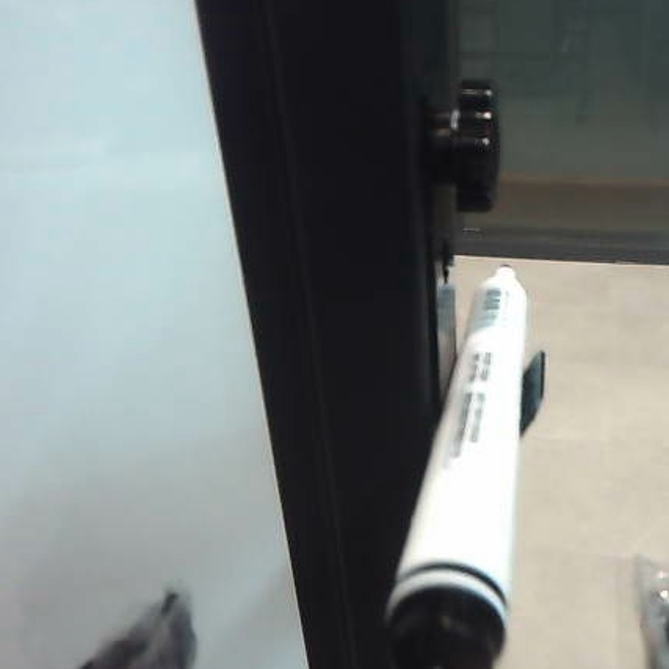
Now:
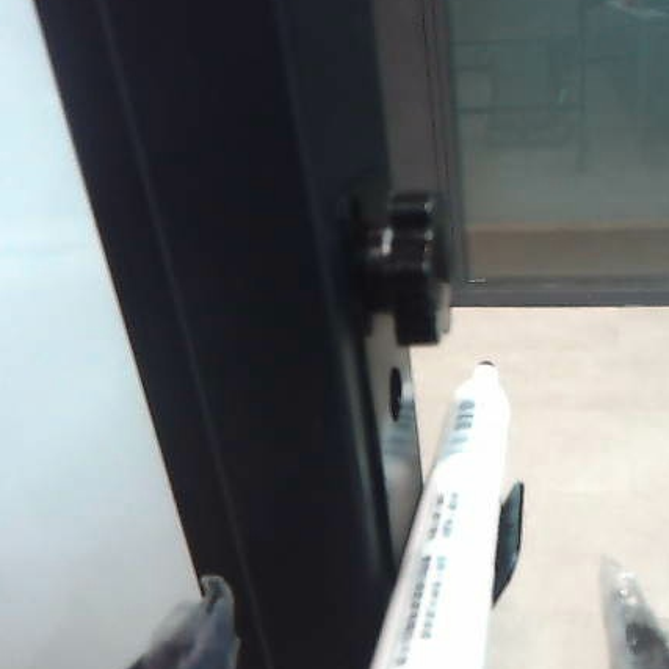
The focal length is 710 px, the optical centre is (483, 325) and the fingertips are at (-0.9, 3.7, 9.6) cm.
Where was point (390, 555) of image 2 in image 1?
[437, 392]
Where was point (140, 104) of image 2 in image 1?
out of view
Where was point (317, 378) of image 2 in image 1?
[396, 231]
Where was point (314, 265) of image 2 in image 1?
[404, 132]
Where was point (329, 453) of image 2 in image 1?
[401, 297]
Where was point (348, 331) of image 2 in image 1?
[420, 195]
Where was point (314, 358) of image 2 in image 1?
[395, 213]
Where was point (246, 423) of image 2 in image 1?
[335, 268]
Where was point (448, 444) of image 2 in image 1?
[479, 320]
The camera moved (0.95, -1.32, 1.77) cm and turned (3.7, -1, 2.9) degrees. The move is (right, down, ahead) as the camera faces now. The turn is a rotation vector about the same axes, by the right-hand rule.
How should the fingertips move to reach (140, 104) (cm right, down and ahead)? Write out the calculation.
In image 1: out of view, so can't triangulate
Estimated depth: about 8.0 cm
Right of the camera = (x - centre x) * depth / focal length = (140 - 483) * 8.0 / 710 = -3.9 cm
Down from the camera = (y - centre y) * depth / focal length = (104 - 325) * 8.0 / 710 = -2.5 cm
Offset = (right, down, depth) - fingertips = (-3.9, -2.5, 8.0) - (-0.9, 3.7, 9.6) = (-3.0, -6.2, -1.6) cm
Between the fingers? no
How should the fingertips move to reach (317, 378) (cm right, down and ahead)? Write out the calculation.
In image 1: (396, 231)
Lens distortion: small
Without the rotation = (396, 231) rotated by (-3.7, 1, -2.9) degrees = (406, 282)
Disparity in y = 282 - 378 = -96 px
Pixels from centre = 282 - 325 = -43 px
Depth = (focal length * move down - pixels from centre * move ahead) / disparity = (710 * (-1.32) - (-43) * 1.77) / (-96) = (-937.2 - (-76.11)) / (-96) = -861.09 / (-96) = 9.0 cm
Right of the camera = (x - centre x) * depth / focal length = (317 - 483) * 9.0 / 710 = -2.1 cm
Down from the camera = (y - centre y) * depth / focal length = (378 - 325) * 9.0 / 710 = 0.7 cm
Offset = (right, down, depth) - fingertips = (-2.1, 0.7, 9.0) - (-0.9, 3.7, 9.6) = (-1.2, -3.0, -0.6) cm
Between the fingers? no
